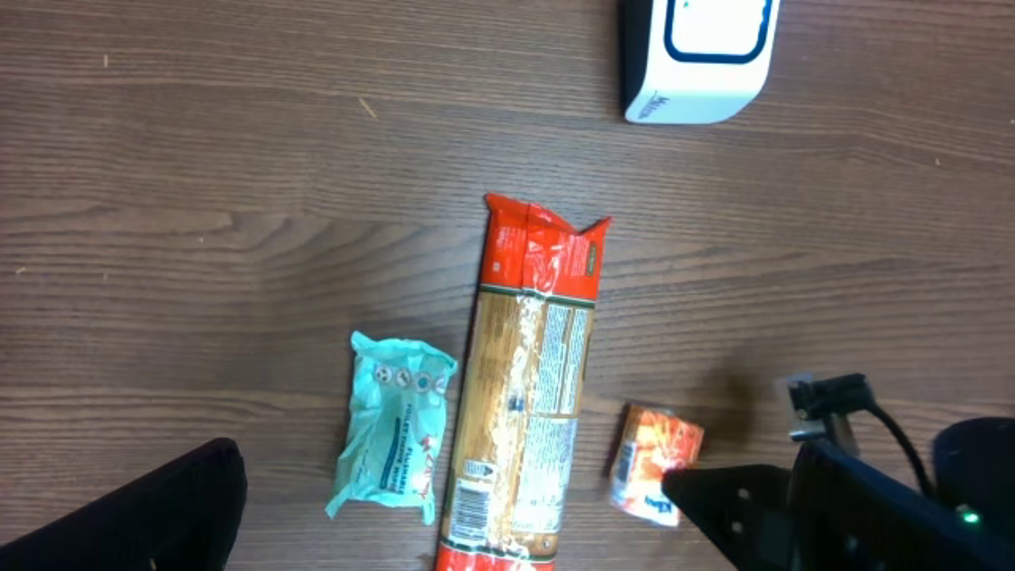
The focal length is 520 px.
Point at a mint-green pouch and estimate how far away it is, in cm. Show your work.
Pixel: (403, 371)
Opposite edges: (381, 502), (406, 339)
Size in the image = sqrt((406 - 381)**2 + (502 - 339)**2) = 165 px
Physical size ~ 10.9 cm
Distance from the camera = focal length * physical size / size in the image = 520 * 10.9 / 165 = 34.4 cm
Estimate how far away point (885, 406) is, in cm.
43.6
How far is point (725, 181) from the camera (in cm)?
41.3
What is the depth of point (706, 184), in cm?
41.0
